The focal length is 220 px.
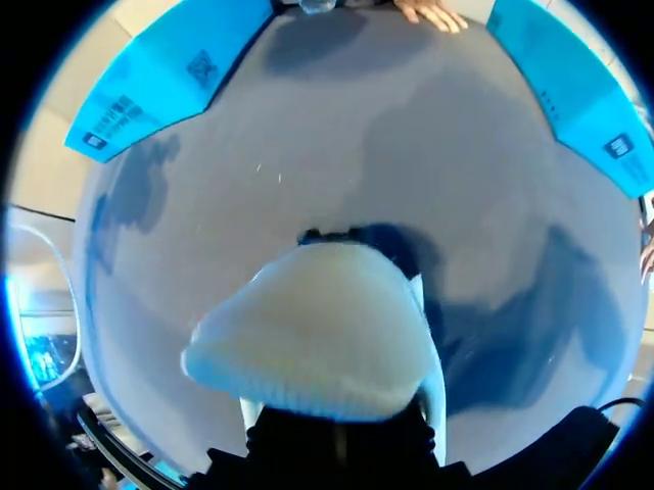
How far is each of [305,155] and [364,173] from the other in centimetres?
4.7

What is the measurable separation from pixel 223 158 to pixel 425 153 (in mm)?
169

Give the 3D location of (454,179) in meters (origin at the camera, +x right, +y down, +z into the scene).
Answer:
(0.083, -0.053, 0.137)

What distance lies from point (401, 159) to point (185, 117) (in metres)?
0.252

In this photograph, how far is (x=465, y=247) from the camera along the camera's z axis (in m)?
0.132

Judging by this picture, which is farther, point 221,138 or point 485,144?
point 221,138

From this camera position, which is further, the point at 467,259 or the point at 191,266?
the point at 191,266

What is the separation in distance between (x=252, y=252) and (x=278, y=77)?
0.185 metres

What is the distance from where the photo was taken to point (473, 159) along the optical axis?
0.450 feet

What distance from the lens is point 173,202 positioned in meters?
0.161

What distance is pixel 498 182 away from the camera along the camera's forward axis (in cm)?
13.3

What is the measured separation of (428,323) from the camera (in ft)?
0.431

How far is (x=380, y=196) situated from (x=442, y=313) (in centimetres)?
9.1

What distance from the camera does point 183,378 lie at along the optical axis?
0.146 m

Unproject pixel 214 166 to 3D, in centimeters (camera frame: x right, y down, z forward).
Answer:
(-11.5, -7.6, 15.8)

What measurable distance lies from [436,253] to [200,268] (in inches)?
7.15

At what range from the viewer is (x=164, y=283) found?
15.5 centimetres

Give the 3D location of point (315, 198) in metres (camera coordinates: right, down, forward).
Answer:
(-0.018, -0.036, 0.145)

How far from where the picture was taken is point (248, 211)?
15.0 centimetres

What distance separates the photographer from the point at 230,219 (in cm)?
15.1
